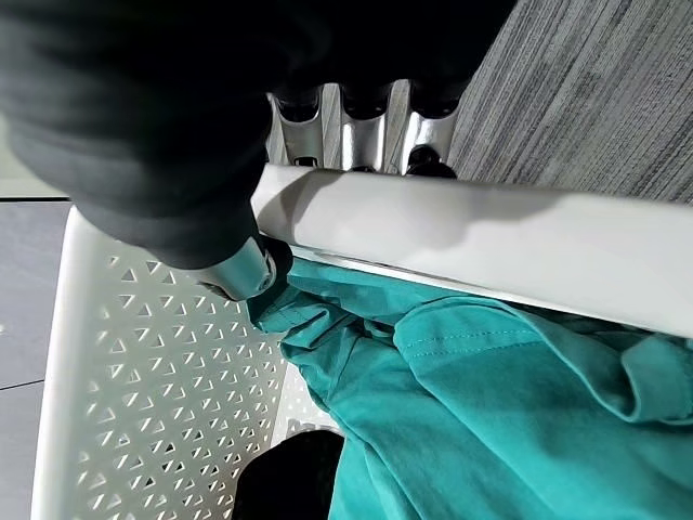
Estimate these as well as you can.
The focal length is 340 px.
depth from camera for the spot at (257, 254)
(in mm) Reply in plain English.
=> That's 89 mm.
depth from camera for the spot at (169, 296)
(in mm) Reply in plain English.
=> That's 146 mm.
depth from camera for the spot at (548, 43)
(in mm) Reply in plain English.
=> That's 573 mm.
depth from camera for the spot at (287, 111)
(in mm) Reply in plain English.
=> That's 111 mm.
